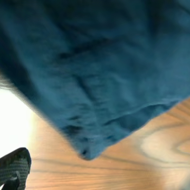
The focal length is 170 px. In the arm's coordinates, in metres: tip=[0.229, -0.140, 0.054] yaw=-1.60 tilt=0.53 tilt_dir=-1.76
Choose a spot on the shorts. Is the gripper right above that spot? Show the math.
Shorts: pixel (101, 90)
Going straight down, the gripper lands at: (72, 101)
Gap right in the image ≈ 0.027 m
Gap up in the image ≈ 0.003 m
Image right, in the arm's axes = (cos(yaw), sin(yaw)) = (cos(-1.60), sin(-1.60)) = (-0.029, -1.000)
Image up, in the arm's axes = (-sin(yaw), cos(yaw)) = (1.000, -0.029)
Move = gap right × image right + gap up × image up = 0.027 × (-0.029, -1.000) + 0.003 × (1.000, -0.029) = (0.002, -0.027) m
Goal = tip + move = (0.229, -0.140) + (0.002, -0.027) = (0.231, -0.167) m
Distance to move = √(0.002² + (-0.027)²) = 0.027 m
Lined up (within 0.02 m)? 0.027 ≥ 0.02, so no
